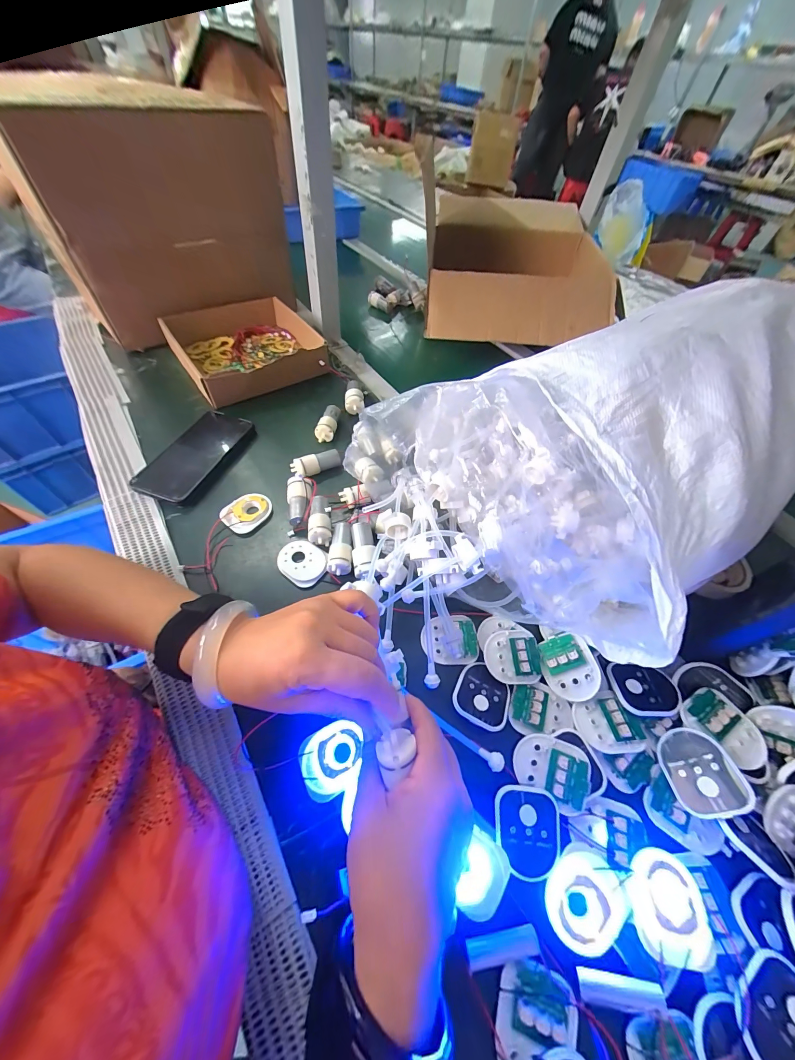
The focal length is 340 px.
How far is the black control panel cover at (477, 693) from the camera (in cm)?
31.3
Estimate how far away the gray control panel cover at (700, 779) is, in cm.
27.2
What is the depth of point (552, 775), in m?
0.273
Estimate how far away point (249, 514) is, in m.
0.415
